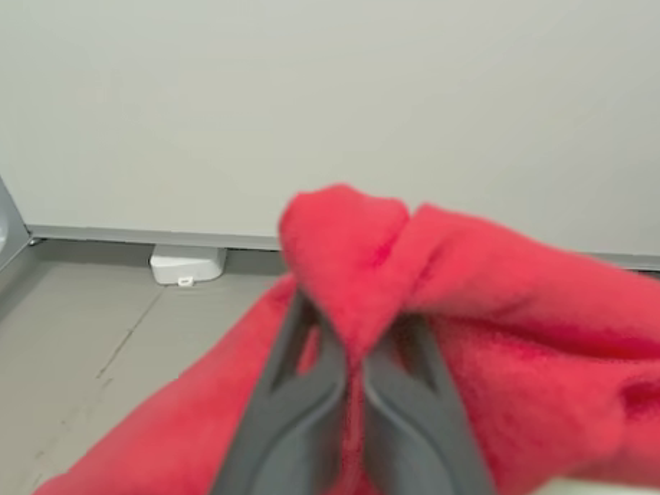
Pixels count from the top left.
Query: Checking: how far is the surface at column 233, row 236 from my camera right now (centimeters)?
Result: 87 cm
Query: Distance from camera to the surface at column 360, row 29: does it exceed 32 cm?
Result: yes
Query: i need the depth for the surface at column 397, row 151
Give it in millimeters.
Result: 728 mm
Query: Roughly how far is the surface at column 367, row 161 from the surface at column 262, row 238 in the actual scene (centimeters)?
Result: 18 cm
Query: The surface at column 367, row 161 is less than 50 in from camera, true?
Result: yes
